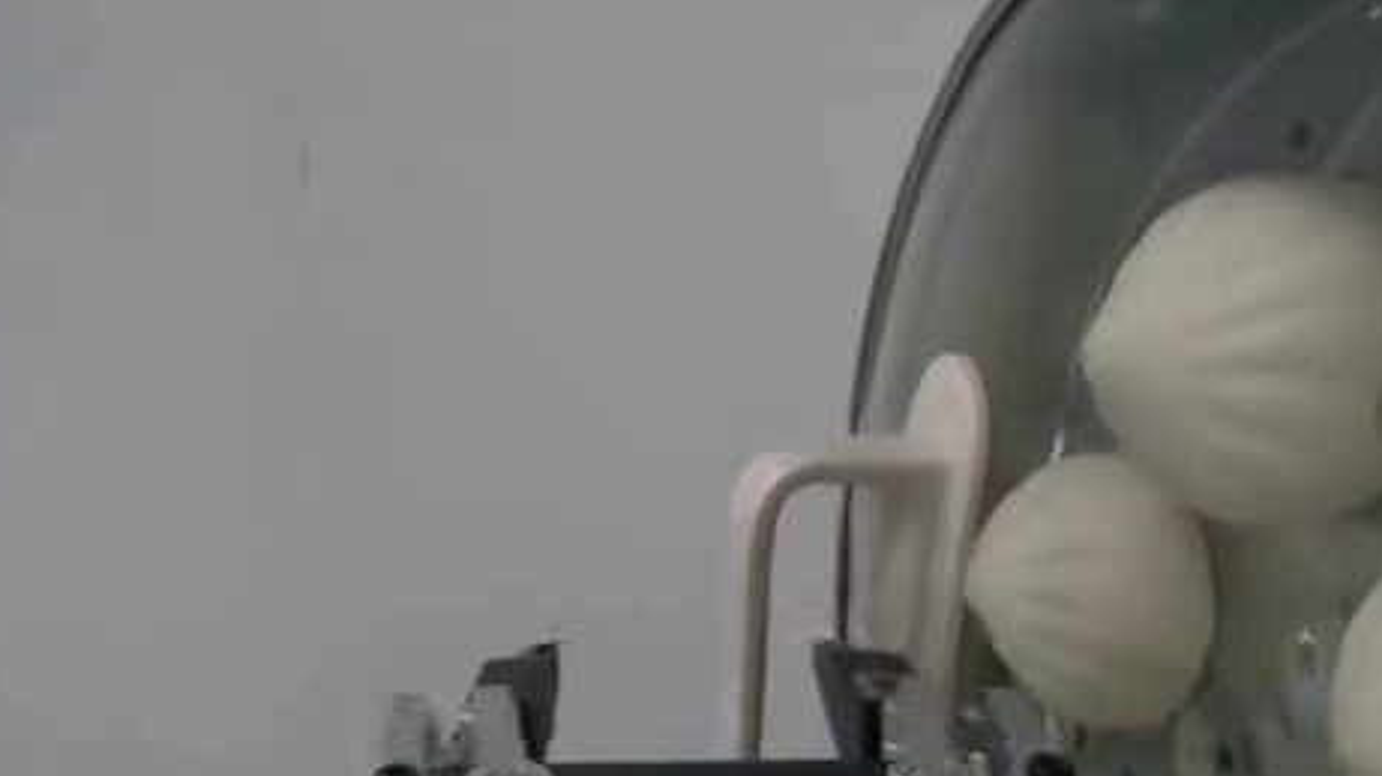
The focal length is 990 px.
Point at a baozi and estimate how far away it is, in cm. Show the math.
Position in the image: (1269, 337)
Opposite edges: (1192, 508), (1355, 184)
Apparent size = √((1355 − 1192)² + (508 − 184)²) = 363 px
Actual size ≈ 7.4 cm
Distance = focal length × actual size / apparent size = 990 × 7.4 / 363 = 20.2 cm
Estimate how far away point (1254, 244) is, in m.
0.197
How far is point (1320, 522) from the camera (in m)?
0.217
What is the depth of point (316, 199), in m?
0.495
